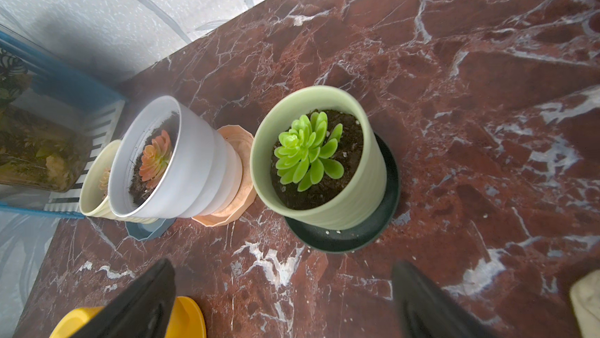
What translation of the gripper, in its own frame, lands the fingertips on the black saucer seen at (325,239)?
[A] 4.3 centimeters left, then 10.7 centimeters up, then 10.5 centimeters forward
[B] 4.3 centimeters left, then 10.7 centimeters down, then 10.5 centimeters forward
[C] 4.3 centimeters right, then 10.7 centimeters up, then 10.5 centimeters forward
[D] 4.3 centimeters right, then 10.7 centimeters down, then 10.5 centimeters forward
D
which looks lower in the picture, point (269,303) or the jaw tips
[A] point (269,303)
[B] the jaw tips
A
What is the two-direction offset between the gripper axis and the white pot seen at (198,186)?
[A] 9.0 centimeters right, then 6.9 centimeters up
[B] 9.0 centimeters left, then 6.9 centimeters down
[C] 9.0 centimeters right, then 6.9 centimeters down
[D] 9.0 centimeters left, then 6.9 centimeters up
B
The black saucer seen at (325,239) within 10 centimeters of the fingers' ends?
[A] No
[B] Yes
A
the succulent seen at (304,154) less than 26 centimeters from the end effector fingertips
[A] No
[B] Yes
B
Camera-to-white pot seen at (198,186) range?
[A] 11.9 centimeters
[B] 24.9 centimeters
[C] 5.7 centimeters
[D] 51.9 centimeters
B
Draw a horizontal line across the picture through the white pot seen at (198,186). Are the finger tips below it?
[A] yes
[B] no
A
